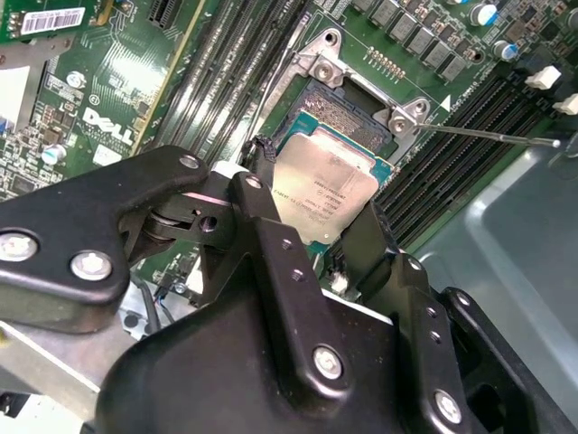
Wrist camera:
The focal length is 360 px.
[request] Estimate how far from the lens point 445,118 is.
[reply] around 0.182 m
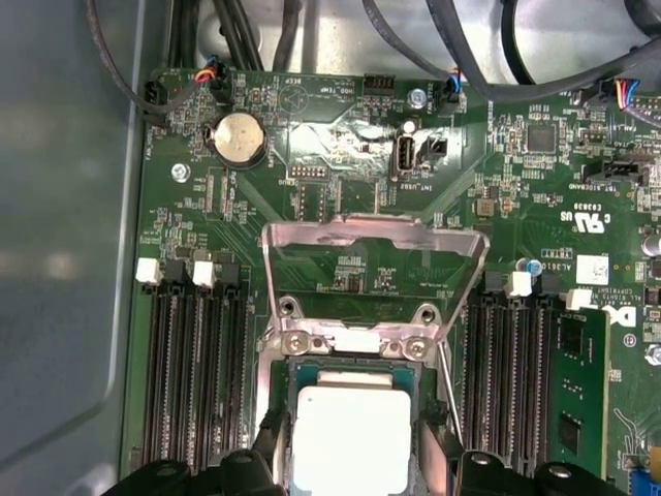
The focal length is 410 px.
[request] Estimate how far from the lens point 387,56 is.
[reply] around 0.182 m
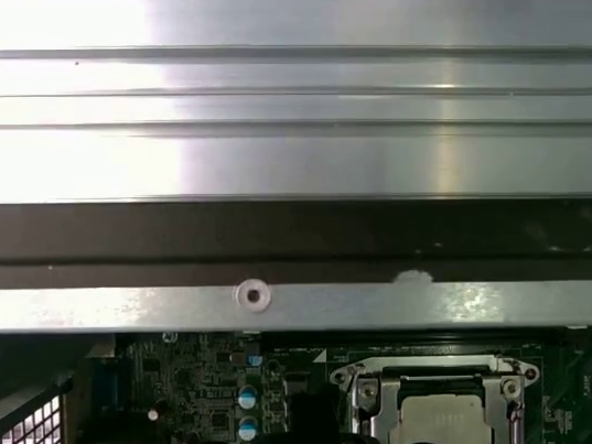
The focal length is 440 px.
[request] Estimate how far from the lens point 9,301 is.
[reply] around 0.059 m
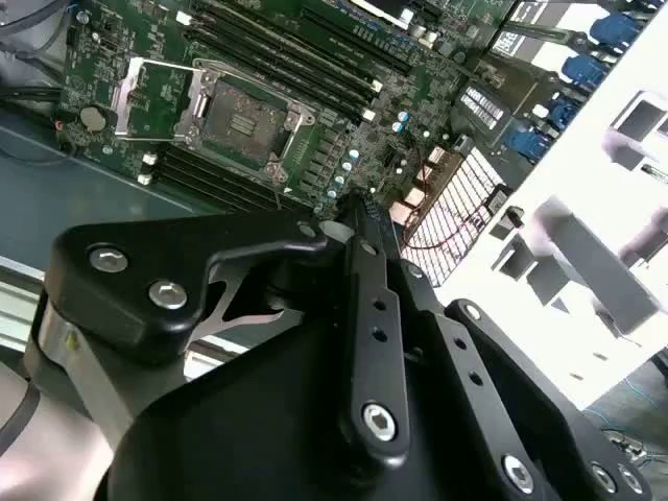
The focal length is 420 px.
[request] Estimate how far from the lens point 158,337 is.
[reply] around 0.069 m
